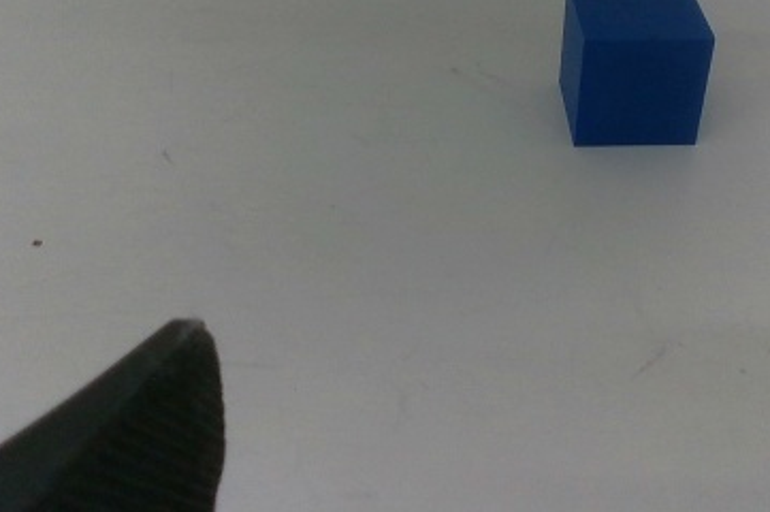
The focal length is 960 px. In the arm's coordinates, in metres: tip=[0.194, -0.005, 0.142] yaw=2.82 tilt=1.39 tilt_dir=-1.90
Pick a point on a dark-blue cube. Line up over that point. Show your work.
Dark-blue cube: pixel (636, 60)
Where the gripper would land: below the image
Offset right in the image ≈ 0.064 m
Offset up in the image ≈ 0.252 m
Image right, in the arm's axes = (cos(yaw), sin(yaw)) = (cos(2.82), sin(2.82)) = (-0.949, 0.316)
Image up, in the arm's axes = (-sin(yaw), cos(yaw)) = (-0.316, -0.949)
Move = offset right * image right + offset up * image up = 0.064 * (-0.949, 0.316) + 0.252 * (-0.316, -0.949) = (-0.140, -0.219) m
Target = tip + move = (0.194, -0.005) + (-0.140, -0.219) = (0.054, -0.224) m
Length of the move = sqrt((-0.140)^2 + (-0.219)^2) = 0.260 m
Lined up before moving (within 0.02 m)? 0.260 >= 0.02, so no
